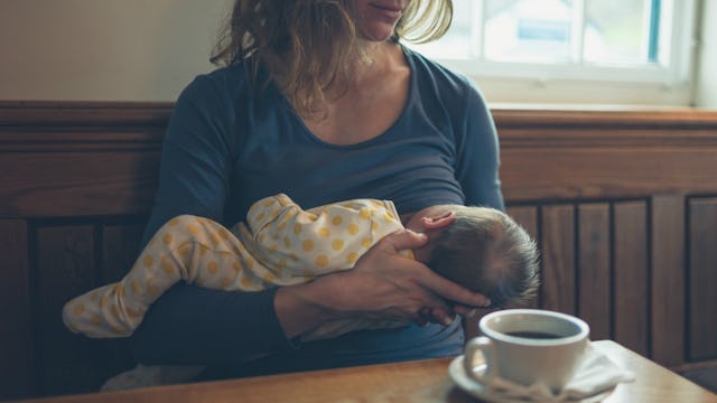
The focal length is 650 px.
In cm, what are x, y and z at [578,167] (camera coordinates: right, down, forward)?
(52, -8, 155)

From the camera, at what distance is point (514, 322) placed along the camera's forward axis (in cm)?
70

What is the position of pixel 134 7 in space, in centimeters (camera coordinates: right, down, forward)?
(-45, -40, 133)

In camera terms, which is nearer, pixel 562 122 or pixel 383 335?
pixel 383 335

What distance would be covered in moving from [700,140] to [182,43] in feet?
4.17

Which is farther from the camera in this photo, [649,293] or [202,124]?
[649,293]

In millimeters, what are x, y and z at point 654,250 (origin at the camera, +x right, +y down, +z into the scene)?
(746, 123, 1642)

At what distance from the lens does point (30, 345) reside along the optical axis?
1233mm

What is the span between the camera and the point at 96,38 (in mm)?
1310

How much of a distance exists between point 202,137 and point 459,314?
1.68 ft

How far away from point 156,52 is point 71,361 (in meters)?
0.64

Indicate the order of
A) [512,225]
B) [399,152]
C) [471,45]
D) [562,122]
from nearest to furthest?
[512,225] < [399,152] < [562,122] < [471,45]

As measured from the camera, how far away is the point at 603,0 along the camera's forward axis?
1.88 meters

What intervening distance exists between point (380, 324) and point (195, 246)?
0.31m

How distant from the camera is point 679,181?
5.37 ft

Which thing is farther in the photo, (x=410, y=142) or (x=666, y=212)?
(x=666, y=212)

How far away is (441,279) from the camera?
921 millimetres

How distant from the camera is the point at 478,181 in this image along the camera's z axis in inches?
48.2

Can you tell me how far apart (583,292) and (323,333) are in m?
0.85

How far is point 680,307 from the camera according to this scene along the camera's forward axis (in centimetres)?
169

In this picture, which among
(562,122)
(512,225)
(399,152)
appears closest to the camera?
(512,225)

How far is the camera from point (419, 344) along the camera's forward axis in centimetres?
104

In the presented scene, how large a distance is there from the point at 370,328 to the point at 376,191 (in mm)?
233
